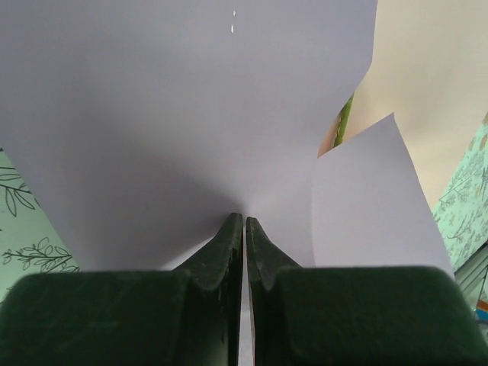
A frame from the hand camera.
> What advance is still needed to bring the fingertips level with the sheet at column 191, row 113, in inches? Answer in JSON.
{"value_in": 0.9}
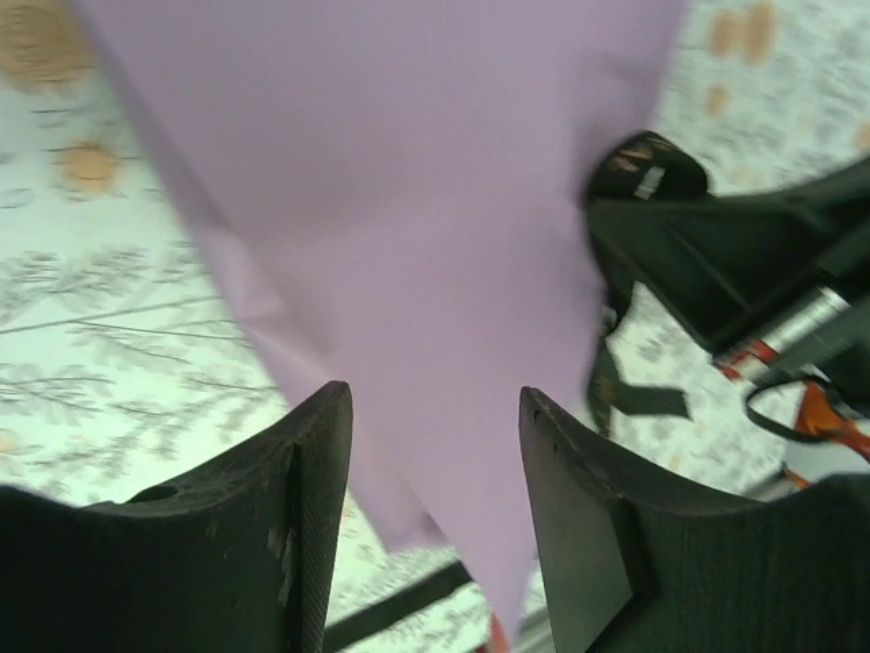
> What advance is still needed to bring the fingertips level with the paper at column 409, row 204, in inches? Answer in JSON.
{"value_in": 4.5}
